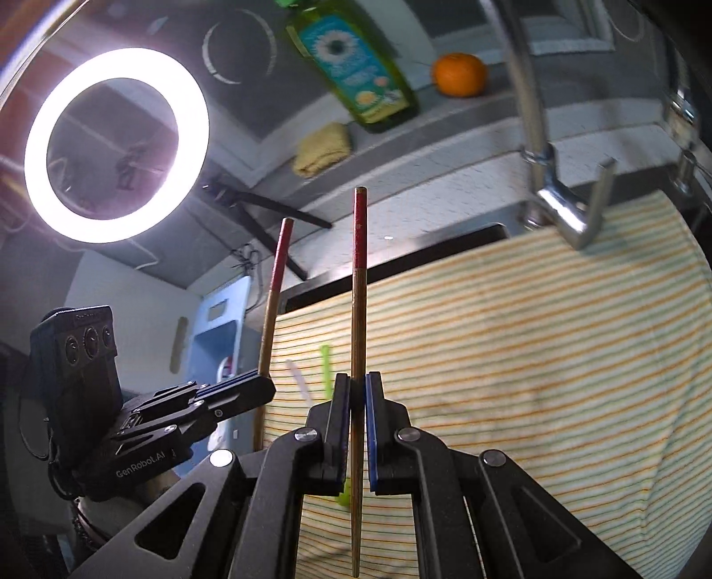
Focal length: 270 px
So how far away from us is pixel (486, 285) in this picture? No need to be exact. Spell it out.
Nine inches.
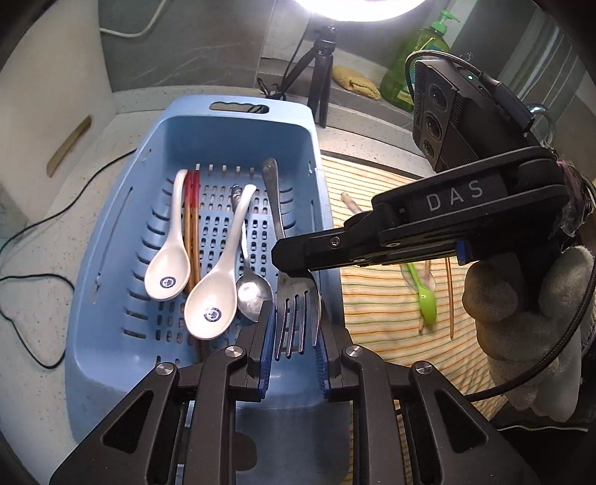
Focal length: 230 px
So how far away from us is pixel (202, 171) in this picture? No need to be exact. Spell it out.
Ten inches.
